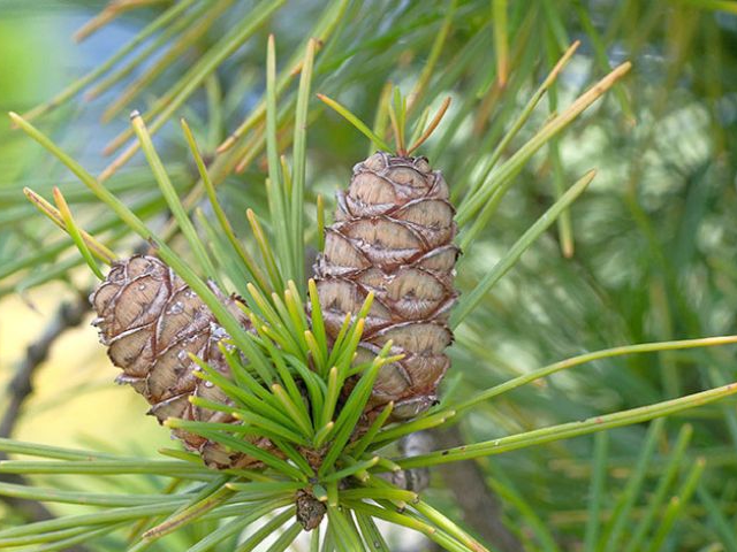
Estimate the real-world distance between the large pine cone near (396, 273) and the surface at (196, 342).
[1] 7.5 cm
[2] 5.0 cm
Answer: [2]
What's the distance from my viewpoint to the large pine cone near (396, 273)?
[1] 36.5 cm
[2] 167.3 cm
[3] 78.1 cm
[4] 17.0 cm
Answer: [1]
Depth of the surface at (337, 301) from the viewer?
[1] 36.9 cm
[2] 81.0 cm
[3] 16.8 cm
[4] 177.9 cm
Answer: [1]
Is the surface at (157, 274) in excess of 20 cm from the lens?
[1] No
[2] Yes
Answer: [2]
